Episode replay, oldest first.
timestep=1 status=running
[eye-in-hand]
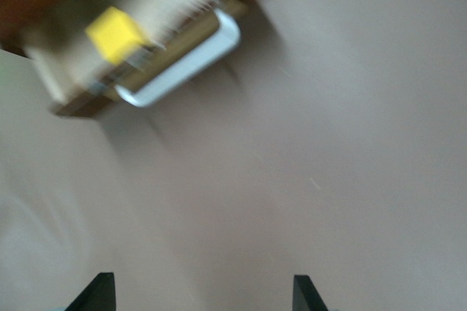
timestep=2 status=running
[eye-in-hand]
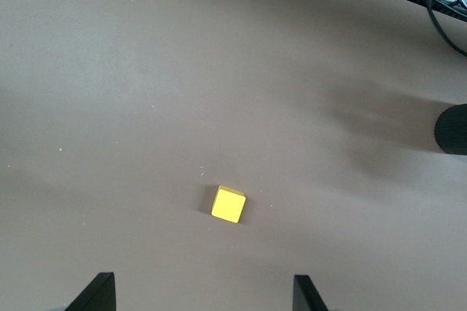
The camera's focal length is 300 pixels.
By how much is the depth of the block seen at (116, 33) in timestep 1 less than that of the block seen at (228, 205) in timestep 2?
16.7cm
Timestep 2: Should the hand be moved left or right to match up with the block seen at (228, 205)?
Right
